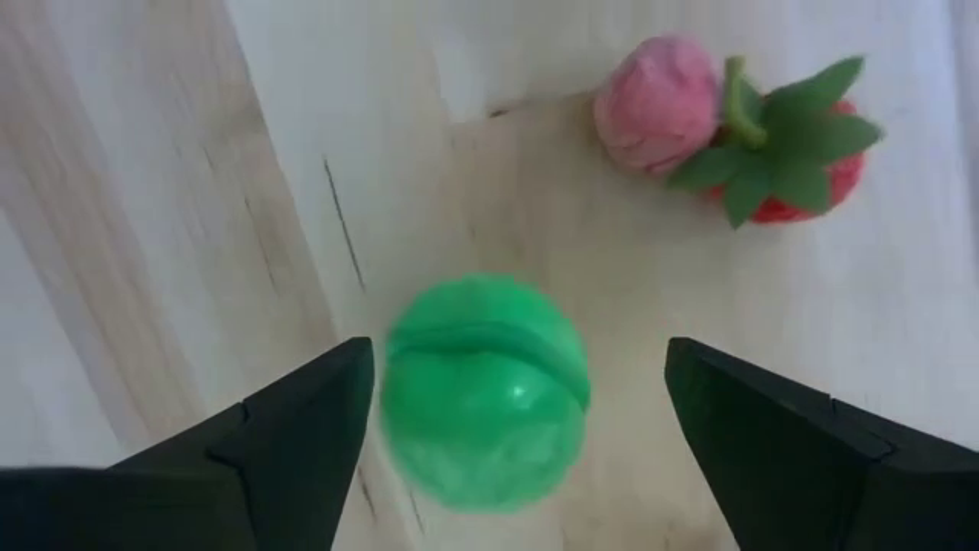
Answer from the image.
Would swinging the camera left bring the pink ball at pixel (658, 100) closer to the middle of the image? No
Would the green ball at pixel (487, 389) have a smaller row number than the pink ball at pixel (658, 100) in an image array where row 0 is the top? No
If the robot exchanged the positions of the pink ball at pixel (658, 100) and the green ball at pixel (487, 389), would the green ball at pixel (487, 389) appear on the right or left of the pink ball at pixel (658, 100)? Right
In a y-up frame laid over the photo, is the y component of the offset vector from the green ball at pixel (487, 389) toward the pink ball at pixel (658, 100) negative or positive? Positive
